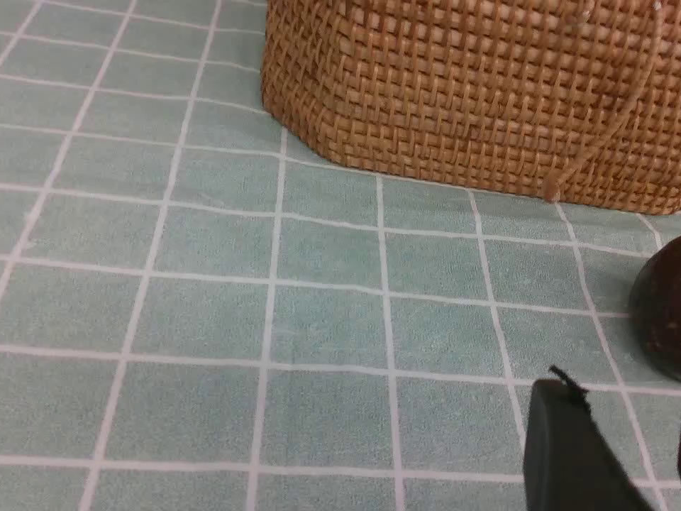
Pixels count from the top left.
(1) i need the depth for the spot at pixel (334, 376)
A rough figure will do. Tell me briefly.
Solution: 24 cm from the camera.
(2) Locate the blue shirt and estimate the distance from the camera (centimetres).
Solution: There isn't a blue shirt in this view.
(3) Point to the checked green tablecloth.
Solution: (208, 319)
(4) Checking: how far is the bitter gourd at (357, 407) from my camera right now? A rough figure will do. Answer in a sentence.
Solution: The camera can't see the bitter gourd from here.
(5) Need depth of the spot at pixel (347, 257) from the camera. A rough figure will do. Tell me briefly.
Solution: Estimated at 29 cm.
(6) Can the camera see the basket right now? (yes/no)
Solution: Yes
